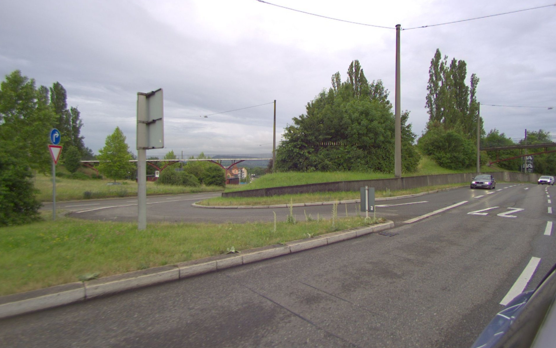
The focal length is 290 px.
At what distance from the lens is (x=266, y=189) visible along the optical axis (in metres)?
19.5

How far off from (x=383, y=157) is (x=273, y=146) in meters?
14.4

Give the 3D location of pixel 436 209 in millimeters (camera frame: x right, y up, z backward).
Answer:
(6706, -1455, -12419)

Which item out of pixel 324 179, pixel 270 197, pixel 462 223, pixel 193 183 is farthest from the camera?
pixel 193 183

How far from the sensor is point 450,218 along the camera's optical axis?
390 inches

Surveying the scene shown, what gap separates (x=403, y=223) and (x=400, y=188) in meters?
12.8

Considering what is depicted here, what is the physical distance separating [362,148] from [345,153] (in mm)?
1527

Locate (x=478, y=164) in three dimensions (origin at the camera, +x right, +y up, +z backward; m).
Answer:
(35.20, 1.54, -51.35)

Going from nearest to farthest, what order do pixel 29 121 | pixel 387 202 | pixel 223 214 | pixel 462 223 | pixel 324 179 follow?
pixel 462 223, pixel 223 214, pixel 387 202, pixel 324 179, pixel 29 121

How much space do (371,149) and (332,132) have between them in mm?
3880

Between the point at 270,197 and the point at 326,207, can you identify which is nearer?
the point at 326,207

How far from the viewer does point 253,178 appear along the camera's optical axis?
82.8 ft

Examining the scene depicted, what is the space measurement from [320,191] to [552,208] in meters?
10.9

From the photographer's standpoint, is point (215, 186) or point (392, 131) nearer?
point (392, 131)

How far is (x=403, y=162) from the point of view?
26549 mm

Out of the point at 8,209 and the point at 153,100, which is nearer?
the point at 153,100

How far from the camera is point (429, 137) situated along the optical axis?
40858 millimetres

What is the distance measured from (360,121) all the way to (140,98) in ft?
72.5

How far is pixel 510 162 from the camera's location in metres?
62.9

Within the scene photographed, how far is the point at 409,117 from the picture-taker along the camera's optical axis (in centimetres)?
2881

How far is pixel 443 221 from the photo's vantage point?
31.3 ft

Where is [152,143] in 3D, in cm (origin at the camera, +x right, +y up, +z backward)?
(-353, 81, -810)

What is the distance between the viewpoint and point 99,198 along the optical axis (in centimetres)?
2854
